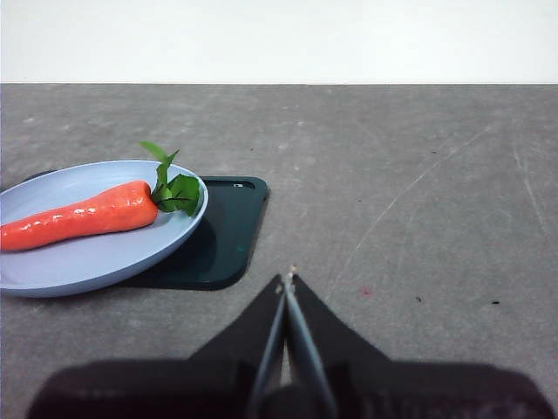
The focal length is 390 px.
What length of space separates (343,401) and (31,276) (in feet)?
1.034

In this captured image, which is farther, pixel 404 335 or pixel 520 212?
pixel 520 212

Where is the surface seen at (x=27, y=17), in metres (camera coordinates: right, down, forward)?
(-0.472, -0.347, 0.714)

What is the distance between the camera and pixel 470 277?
0.305 metres

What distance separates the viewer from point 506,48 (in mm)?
675

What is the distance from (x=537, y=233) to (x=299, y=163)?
0.249 metres

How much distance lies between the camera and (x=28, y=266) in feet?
1.017

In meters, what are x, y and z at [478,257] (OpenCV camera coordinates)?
(0.157, 0.040, 0.323)

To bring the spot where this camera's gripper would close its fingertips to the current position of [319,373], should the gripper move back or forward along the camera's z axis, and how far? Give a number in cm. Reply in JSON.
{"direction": "back", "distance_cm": 4.5}

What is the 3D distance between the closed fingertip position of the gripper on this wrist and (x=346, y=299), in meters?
0.175

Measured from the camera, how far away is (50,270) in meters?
0.308

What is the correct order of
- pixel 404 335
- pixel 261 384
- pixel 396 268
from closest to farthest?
pixel 261 384, pixel 404 335, pixel 396 268

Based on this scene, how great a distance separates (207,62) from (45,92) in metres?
0.298

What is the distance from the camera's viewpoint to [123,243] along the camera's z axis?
0.335 meters

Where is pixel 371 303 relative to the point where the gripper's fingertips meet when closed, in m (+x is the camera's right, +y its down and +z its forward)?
(0.061, 0.039, 0.163)

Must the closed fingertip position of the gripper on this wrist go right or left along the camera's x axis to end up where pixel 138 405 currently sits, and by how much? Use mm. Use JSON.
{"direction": "left", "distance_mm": 21}

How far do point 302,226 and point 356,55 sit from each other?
0.459 meters

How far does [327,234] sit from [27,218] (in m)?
0.249

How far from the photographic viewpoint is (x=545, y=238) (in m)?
0.340

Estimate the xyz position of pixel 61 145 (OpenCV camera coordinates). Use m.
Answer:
(-0.298, -0.084, 0.525)

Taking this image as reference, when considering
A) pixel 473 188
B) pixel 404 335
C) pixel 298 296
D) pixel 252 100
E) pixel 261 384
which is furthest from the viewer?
pixel 252 100

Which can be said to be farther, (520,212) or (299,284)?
(520,212)

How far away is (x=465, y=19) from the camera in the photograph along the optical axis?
2.158 feet

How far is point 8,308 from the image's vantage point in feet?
0.945

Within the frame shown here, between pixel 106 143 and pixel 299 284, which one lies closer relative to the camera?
pixel 299 284

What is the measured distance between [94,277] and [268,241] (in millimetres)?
141

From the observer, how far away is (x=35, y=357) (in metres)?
0.254
